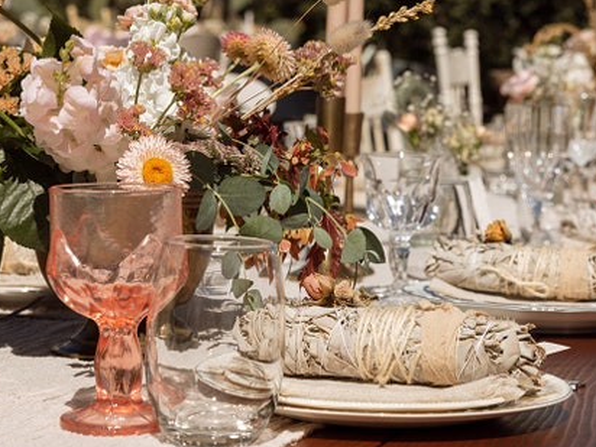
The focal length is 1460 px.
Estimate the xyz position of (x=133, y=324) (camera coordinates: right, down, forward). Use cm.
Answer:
(-13, 8, 113)

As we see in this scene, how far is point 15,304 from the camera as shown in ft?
5.24

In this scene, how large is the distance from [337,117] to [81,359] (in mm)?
469

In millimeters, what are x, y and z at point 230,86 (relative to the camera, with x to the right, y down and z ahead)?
(-60, -123, 1302)

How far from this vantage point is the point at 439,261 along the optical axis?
62.3 inches

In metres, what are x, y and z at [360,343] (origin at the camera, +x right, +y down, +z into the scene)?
(0.05, 0.09, 1.11)

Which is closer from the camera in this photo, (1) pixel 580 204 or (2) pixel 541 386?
(2) pixel 541 386

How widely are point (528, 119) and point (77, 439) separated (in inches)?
46.4

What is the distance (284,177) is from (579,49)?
100 inches

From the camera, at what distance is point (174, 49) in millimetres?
1231

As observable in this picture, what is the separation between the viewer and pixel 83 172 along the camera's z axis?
127cm

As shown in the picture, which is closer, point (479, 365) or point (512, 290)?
point (479, 365)

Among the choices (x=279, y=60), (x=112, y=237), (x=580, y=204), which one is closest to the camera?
(x=112, y=237)

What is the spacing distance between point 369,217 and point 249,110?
29 cm

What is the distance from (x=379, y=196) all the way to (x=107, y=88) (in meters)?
0.45

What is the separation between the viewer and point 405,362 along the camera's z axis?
110 centimetres

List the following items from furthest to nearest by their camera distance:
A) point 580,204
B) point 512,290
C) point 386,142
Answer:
point 386,142 > point 580,204 > point 512,290

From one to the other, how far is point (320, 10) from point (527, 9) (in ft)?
6.62

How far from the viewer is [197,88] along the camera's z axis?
3.97 feet

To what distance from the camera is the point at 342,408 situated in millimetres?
1050

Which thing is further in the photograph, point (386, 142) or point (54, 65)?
point (386, 142)

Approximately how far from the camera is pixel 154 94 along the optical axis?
121 cm

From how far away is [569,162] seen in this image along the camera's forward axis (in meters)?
2.13
